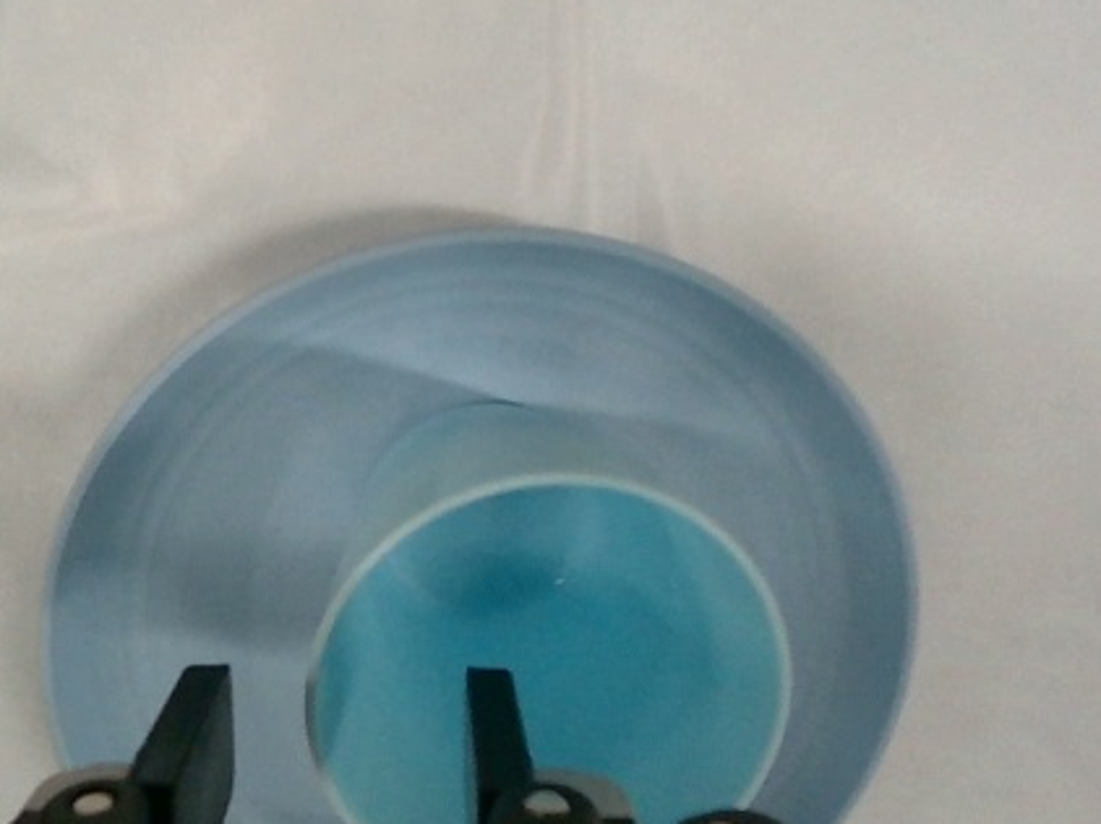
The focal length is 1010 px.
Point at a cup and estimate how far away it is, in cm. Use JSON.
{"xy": [512, 546], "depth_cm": 23.2}
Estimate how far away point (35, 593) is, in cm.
24.0
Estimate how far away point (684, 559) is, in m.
0.20
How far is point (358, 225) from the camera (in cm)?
22.0
